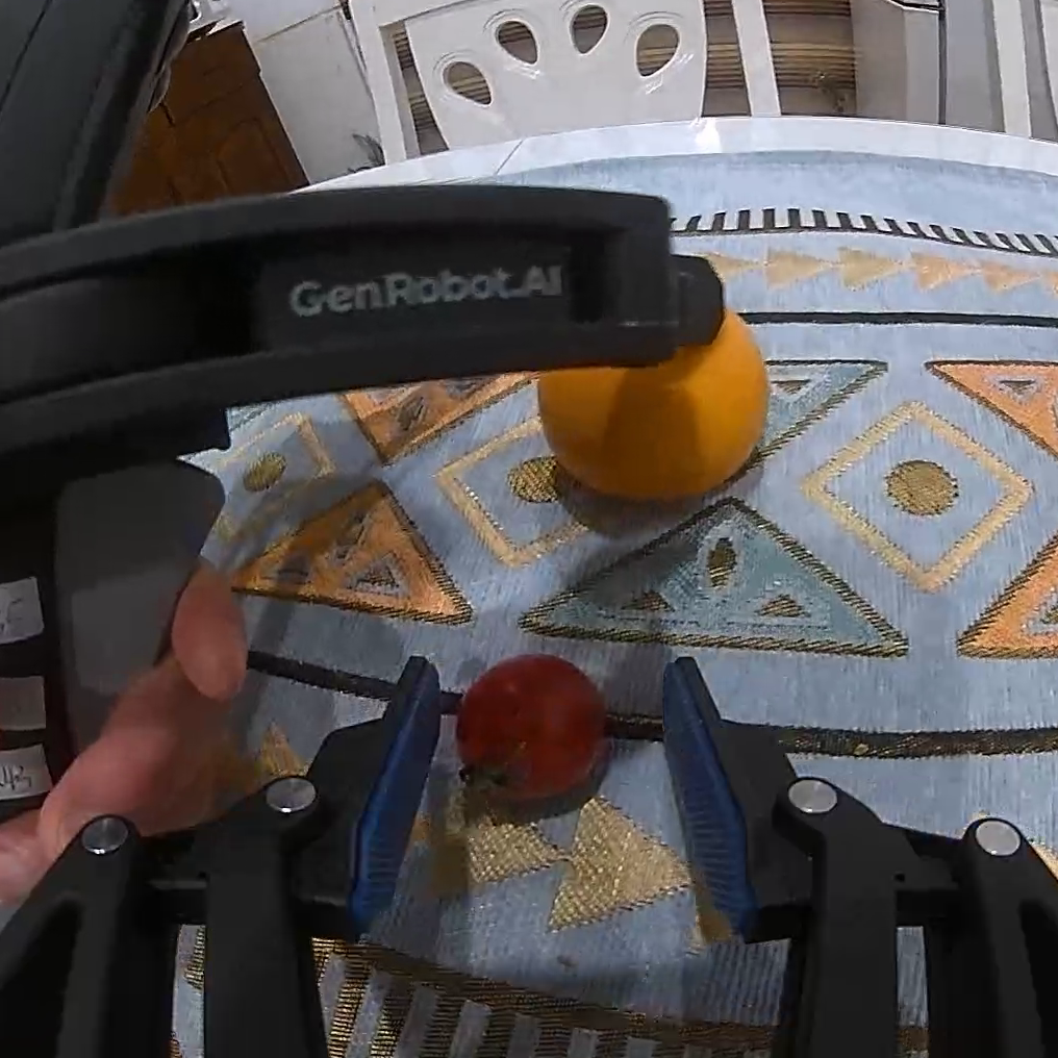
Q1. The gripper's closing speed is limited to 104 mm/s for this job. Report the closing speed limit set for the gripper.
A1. 104 mm/s

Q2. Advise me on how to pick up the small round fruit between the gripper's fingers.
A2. Close the fingers slowly around its sides with a light grip so it doesn't get squashed or roll away.

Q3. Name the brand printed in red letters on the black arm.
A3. The lettering on the black arm is grey rather than red, and it reads GenRobot.AI.

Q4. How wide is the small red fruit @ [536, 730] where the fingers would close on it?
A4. 28mm

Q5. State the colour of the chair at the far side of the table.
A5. White

